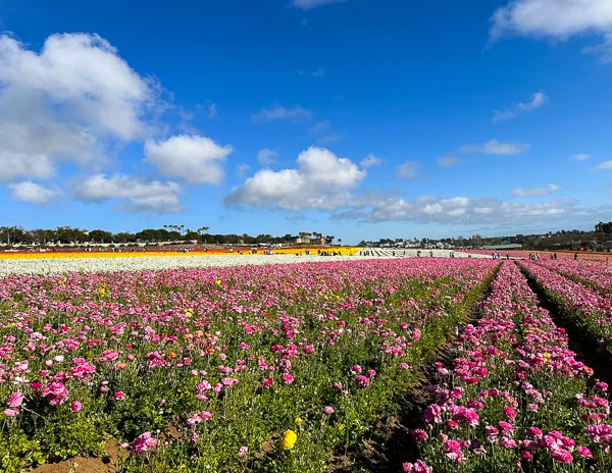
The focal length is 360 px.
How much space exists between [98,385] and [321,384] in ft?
11.2

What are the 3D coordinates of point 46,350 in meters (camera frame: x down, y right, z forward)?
(1.86, -4.24, 5.93)

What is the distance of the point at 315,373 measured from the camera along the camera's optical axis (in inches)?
257

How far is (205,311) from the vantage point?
8875 millimetres

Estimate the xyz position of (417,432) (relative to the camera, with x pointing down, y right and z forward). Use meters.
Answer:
(2.25, 1.28, 4.17)

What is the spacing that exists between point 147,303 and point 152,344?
4677 mm

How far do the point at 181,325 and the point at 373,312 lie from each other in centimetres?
602

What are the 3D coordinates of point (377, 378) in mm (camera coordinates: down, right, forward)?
(2553, 1290, 6520)

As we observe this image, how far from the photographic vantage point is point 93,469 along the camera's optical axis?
4.09 metres

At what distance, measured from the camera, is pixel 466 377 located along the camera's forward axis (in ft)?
15.6

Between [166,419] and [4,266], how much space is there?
968 inches

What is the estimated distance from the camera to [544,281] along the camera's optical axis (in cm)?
2003

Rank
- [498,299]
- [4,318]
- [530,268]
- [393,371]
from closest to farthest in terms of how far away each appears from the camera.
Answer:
[393,371]
[4,318]
[498,299]
[530,268]

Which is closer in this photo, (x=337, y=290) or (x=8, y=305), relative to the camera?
(x=8, y=305)

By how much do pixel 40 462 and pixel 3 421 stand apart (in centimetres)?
96

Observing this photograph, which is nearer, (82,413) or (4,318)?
(82,413)

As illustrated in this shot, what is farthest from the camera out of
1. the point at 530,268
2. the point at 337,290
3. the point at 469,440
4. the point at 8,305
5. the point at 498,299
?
the point at 530,268

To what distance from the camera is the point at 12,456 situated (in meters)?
3.67

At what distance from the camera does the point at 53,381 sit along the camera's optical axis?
4.38m

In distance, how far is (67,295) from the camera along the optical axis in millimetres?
11742

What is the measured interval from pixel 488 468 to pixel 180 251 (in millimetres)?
59427

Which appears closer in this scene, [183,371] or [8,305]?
[183,371]

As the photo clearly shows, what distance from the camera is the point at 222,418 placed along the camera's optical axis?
4836 mm
